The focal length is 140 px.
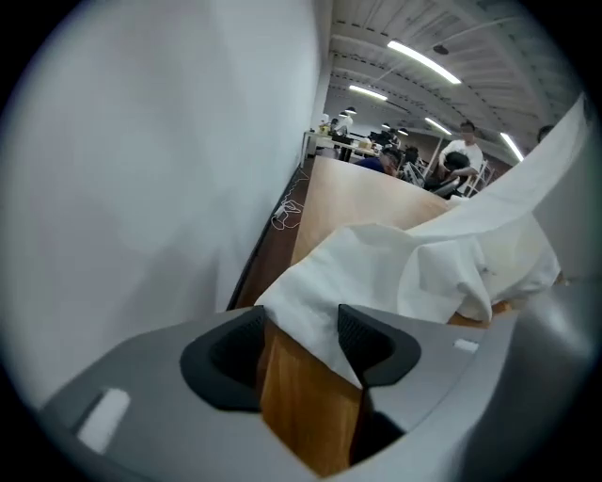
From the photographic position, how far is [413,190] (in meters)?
0.48

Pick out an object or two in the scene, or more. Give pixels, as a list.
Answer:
- cloth (376, 274)

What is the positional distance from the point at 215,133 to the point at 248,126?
0.826 feet

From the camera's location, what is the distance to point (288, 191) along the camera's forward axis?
1958 millimetres

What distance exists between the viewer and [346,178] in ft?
1.32

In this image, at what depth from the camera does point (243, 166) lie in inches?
23.64

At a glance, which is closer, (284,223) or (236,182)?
(236,182)

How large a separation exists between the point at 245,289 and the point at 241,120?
38.30 inches

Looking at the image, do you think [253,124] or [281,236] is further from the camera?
[281,236]

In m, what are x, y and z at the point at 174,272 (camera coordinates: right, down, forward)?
(-0.344, 0.094, 0.313)

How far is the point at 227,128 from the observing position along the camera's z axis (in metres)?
0.39

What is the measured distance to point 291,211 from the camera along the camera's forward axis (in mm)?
1666

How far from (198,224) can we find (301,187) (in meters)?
1.97

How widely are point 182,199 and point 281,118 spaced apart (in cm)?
106.3

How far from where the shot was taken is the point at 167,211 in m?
0.27

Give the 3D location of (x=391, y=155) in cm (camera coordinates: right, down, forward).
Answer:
(81.3, -72.6, 101.1)

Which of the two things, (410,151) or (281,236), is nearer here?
(281,236)

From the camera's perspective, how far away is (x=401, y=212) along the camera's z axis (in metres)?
0.31
